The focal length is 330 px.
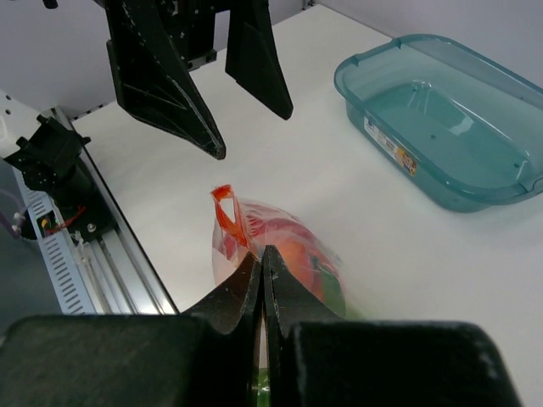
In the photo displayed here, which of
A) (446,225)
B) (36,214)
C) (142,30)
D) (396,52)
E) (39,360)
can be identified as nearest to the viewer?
(39,360)

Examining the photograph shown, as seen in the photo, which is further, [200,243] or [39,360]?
[200,243]

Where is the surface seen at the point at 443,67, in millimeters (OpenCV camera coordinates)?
(325, -263, 622)

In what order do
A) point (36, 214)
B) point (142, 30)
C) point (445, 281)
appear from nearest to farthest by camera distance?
point (142, 30)
point (445, 281)
point (36, 214)

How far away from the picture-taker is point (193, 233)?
0.512 m

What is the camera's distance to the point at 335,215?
1.659 feet

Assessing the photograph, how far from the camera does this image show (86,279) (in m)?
0.480

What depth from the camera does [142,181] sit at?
23.02 inches

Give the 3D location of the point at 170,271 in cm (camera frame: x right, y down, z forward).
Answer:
(-14.6, 9.4, 47.8)

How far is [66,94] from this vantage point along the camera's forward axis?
73.2cm

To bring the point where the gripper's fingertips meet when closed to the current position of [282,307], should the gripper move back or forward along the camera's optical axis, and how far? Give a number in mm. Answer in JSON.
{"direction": "back", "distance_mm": 69}

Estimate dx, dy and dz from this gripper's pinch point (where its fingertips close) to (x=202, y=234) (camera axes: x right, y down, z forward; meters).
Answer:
(-0.102, 0.023, 0.360)

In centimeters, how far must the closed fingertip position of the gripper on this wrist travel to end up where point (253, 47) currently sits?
17.2

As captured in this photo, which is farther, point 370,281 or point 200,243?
point 200,243

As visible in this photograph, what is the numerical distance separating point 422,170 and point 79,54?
0.715 m

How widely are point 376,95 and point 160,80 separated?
53.2cm

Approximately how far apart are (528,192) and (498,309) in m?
0.148

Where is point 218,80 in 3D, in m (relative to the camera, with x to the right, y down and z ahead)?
(-0.118, -0.282, 0.738)

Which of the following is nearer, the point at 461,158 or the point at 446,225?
the point at 446,225

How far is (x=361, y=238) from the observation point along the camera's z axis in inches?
18.88

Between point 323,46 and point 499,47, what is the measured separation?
0.354 meters

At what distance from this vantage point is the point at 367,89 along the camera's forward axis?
2.082 ft

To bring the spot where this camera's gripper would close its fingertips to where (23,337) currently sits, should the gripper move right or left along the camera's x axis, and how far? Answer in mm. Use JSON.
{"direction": "left", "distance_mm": 22}

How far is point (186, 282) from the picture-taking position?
18.31 inches

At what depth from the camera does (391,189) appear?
52.4 cm

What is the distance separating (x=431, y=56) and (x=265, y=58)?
1.699ft

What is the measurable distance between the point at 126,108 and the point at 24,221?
46.3 cm
